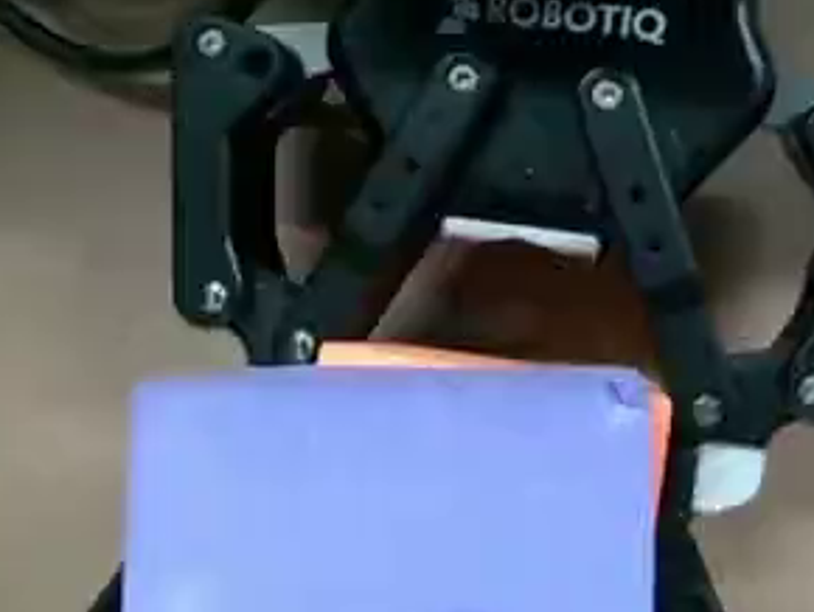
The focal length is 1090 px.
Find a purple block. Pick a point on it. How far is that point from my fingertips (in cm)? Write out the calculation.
Where the fingertips would meet: pixel (424, 565), depth ≈ 15.6 cm
Purple block: pixel (388, 571), depth ≈ 12.0 cm
Ahead = object depth - fingertip depth = 12.0 - 15.6 = -3.6 cm
Right of the fingertips ≈ -0.2 cm
Down from the fingertips ≈ -1.2 cm
Straight-line distance = sqrt(ahead^2 + right^2 + down^2) = sqrt((-3.6)^2 + (-0.2)^2 + (-1.2)^2) = 3.8 cm
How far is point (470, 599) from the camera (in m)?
0.119
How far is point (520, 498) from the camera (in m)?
0.121
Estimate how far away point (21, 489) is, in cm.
25.7
